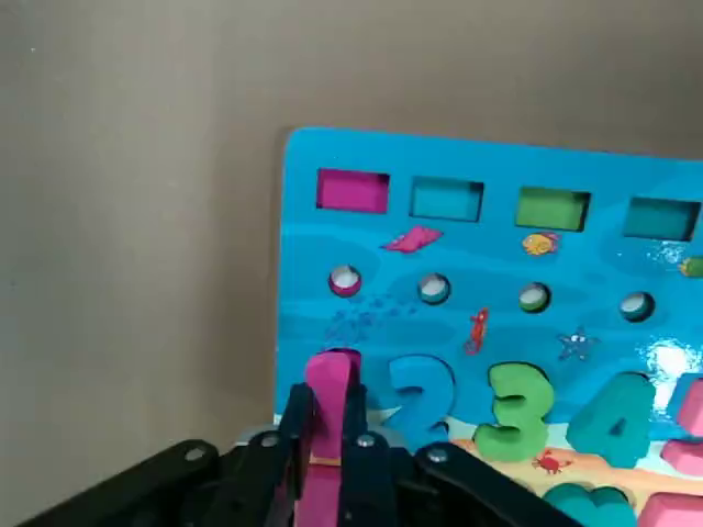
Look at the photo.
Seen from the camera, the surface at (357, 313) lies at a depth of 158 mm.
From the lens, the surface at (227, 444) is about 180 mm away.
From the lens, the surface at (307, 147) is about 145 mm away.
